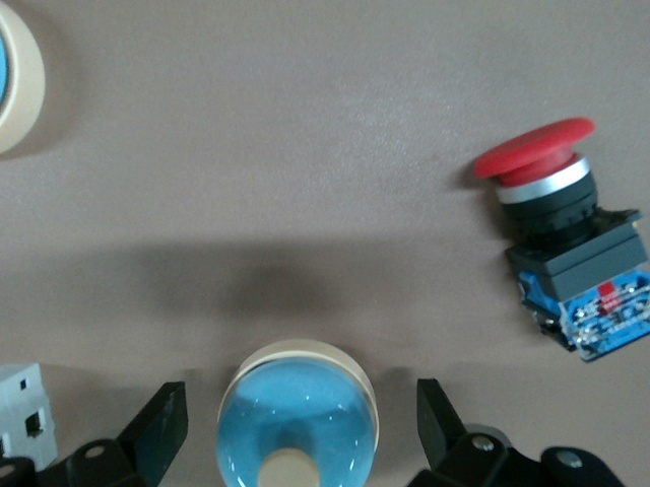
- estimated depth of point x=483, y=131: 152 millimeters.
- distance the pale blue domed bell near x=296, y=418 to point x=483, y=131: 127 millimeters.
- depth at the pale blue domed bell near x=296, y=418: 133 millimeters.
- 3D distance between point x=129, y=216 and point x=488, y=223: 142 millimeters.
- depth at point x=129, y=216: 155 millimeters.
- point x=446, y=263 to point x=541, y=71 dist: 82 millimeters.
